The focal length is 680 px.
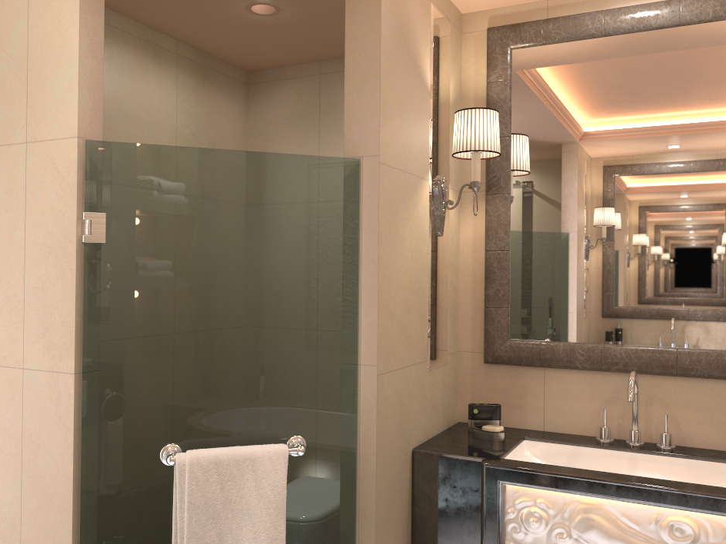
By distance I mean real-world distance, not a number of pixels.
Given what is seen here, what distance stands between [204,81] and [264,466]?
2055 millimetres

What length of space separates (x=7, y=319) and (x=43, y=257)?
0.75 feet

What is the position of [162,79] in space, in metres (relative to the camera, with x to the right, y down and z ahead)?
(-0.88, -0.85, 3.01)

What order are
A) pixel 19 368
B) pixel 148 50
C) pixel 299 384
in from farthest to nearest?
pixel 299 384 > pixel 148 50 > pixel 19 368

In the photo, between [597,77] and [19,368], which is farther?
[597,77]

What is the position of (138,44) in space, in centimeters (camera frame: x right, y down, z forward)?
(-95, -96, 288)

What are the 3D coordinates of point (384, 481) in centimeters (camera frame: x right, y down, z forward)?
(7, 64, 210)

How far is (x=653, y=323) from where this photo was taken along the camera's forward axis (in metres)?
2.40

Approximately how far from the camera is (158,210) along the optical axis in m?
5.19

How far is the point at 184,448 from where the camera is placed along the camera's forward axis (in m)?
4.79

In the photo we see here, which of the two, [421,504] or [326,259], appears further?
[326,259]

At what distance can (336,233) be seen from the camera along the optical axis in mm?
5113

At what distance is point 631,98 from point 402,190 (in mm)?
937

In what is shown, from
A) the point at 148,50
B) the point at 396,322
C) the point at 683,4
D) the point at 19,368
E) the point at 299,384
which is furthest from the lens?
the point at 299,384

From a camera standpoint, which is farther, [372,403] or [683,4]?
[683,4]

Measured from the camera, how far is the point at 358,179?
4.68 meters

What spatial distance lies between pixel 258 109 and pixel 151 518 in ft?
9.38

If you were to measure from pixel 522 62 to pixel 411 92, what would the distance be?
603 mm

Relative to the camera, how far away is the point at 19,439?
1914 millimetres

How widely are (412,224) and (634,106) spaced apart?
92cm

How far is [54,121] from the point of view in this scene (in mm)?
1864

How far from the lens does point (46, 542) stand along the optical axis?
1862 millimetres

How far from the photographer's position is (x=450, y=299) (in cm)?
264
